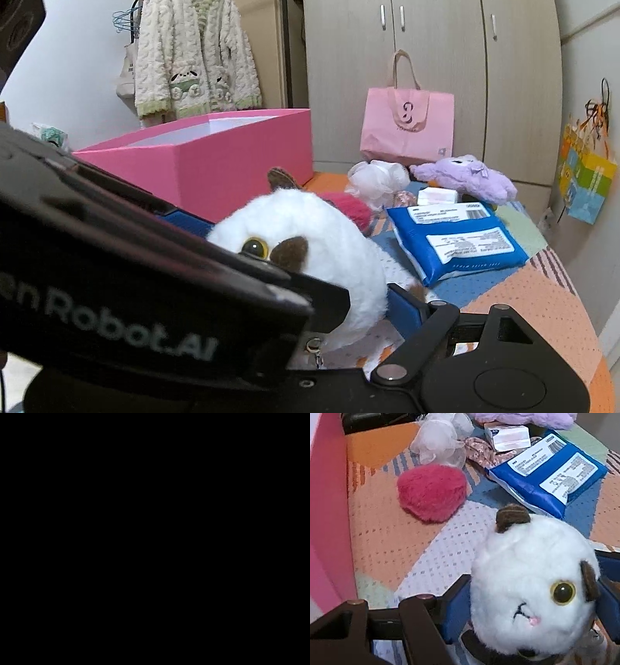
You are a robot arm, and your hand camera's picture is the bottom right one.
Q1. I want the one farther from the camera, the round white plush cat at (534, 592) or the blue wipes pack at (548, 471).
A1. The blue wipes pack.

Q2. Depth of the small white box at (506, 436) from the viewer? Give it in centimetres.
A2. Around 32.6 cm.

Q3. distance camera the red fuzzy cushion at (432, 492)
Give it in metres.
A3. Around 0.272 m.

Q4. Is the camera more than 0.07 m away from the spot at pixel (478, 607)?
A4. Yep.

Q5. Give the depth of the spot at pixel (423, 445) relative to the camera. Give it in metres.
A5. Around 0.311 m.

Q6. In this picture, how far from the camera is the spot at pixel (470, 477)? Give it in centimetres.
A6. Around 33.9 cm.

